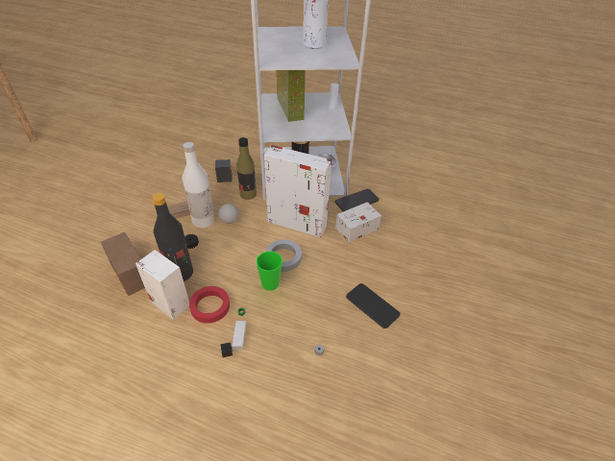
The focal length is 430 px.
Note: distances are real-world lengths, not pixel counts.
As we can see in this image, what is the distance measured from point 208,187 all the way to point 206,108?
778 millimetres

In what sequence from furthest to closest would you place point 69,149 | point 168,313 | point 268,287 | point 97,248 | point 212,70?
point 212,70 → point 69,149 → point 97,248 → point 268,287 → point 168,313

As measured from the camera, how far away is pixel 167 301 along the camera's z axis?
1.111 m

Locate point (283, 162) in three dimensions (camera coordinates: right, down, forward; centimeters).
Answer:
(-6.9, -19.8, 124.7)

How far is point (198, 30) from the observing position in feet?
8.578

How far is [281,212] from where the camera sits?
1.396 meters

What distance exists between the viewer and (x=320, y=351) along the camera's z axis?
1101 millimetres

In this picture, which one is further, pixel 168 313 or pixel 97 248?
pixel 97 248

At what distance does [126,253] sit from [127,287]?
0.097 m

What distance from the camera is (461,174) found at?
166.8 centimetres

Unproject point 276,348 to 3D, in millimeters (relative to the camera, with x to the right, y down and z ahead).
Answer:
(-82, 309, 1120)

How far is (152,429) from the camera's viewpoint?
3.176ft

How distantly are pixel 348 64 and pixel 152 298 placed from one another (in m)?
0.859

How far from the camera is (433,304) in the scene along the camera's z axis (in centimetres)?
123.0

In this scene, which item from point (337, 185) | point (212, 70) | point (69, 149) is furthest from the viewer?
point (212, 70)

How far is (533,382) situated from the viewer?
1.072 meters

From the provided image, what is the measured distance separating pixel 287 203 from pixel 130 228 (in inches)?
21.01

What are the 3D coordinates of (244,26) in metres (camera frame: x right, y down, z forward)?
(-0.395, -1.281, 2.678)

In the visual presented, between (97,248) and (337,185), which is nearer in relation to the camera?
(97,248)

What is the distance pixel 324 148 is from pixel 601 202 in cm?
105.4

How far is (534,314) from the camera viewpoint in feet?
3.989

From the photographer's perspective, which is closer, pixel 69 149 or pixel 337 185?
pixel 337 185

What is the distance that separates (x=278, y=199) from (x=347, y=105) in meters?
0.874
